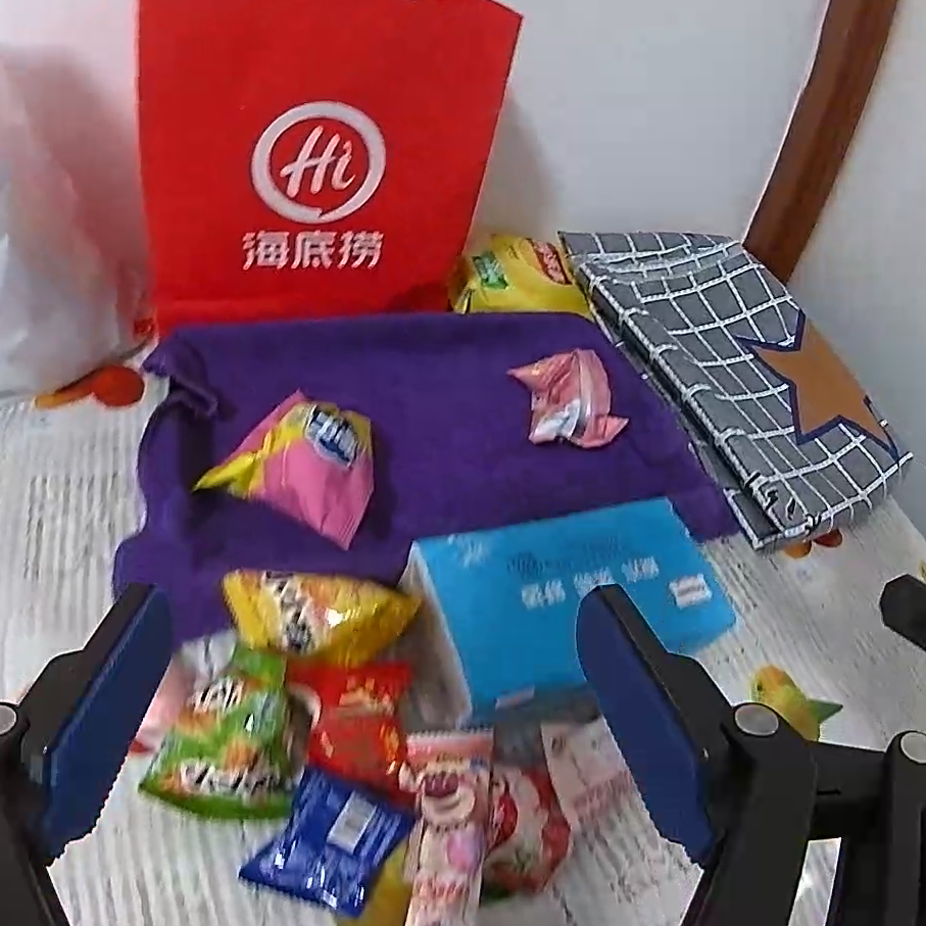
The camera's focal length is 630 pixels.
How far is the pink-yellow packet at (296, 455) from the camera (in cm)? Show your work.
True size ≈ 6.1 cm
Edges: (275, 511), (318, 401)
Apparent size = √((318 - 275)² + (511 - 401)²) = 118 px
Distance from the camera = focal length · true size / apparent size = 630 · 6.1 / 118 = 32.6 cm
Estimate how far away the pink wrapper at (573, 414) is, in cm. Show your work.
True size ≈ 6.8 cm
Edges: (555, 354), (583, 448)
Apparent size = √((583 - 555)² + (448 - 354)²) = 98 px
Distance from the camera = focal length · true size / apparent size = 630 · 6.8 / 98 = 43.7 cm
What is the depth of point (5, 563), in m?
0.304
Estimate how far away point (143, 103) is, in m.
0.312
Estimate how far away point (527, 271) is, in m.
0.522
